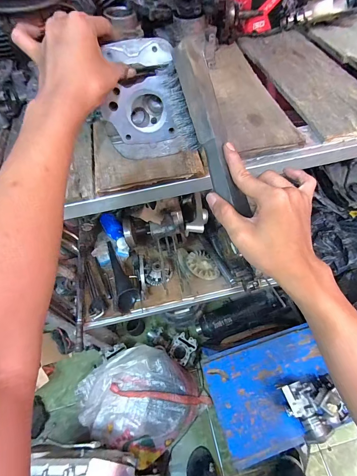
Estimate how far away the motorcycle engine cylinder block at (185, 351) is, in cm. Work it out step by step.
Edge pixels: (172, 340), (199, 356)
True size across the line of sight ≈ 14.3 cm
Apparent size = √((199 - 172)² + (356 - 340)²) = 31 px
Focal length ≈ 270 px
Depth = focal length × true size / apparent size = 270 × 14.3 / 31 = 124.5 cm
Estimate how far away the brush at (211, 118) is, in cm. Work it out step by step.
Edge pixels: (186, 39), (239, 213)
True size across the line of sight ≈ 20.1 cm
Apparent size = √((239 - 186)² + (213 - 39)²) = 182 px
Depth = focal length × true size / apparent size = 270 × 20.1 / 182 = 29.8 cm
